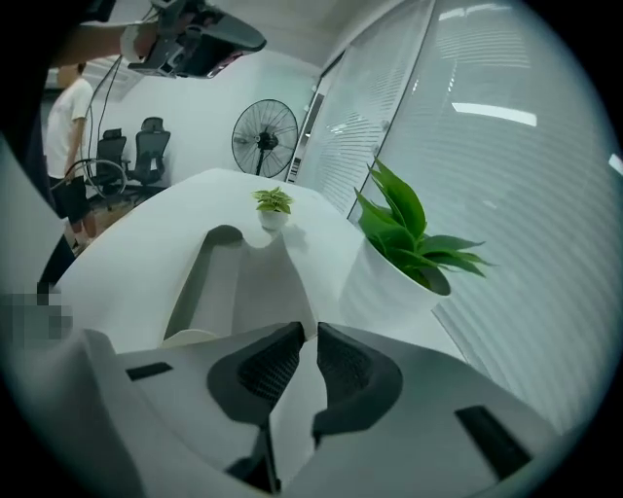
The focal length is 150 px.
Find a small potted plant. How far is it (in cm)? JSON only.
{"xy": [274, 202], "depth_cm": 24.6}
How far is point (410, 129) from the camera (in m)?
0.313
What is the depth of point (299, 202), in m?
0.517
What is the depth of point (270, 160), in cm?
134.0
